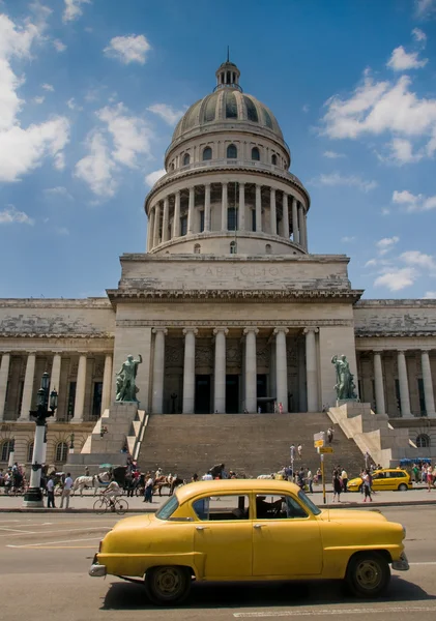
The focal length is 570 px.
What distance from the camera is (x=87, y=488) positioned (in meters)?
30.4

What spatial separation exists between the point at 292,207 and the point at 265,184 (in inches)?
192

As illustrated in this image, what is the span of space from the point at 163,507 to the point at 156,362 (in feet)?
127

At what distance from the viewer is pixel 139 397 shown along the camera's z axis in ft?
149

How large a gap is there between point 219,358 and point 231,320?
333 centimetres

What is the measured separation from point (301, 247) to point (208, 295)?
22334mm

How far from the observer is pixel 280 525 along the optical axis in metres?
7.81

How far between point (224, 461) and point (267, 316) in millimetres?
16999

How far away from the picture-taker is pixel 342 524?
7.91 meters

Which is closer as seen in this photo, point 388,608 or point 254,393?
point 388,608

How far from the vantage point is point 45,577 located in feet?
29.7

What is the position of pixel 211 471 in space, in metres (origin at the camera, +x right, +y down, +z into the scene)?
(-0.30, 7.67, 27.36)

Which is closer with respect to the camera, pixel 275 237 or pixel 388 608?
pixel 388 608

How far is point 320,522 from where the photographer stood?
7934 millimetres

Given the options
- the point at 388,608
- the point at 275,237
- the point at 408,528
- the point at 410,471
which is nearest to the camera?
the point at 388,608

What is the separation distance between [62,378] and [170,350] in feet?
35.0

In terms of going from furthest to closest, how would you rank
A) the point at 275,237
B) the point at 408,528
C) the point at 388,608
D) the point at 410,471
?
1. the point at 275,237
2. the point at 410,471
3. the point at 408,528
4. the point at 388,608

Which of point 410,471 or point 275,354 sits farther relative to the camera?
point 275,354

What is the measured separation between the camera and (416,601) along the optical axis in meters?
7.46

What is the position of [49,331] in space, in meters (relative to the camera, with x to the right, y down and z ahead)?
(-15.39, 1.94, 52.34)

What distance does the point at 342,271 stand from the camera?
5012 centimetres

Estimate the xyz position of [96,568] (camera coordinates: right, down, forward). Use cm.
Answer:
(-158, 337, 750)

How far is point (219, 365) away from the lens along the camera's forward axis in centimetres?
4666
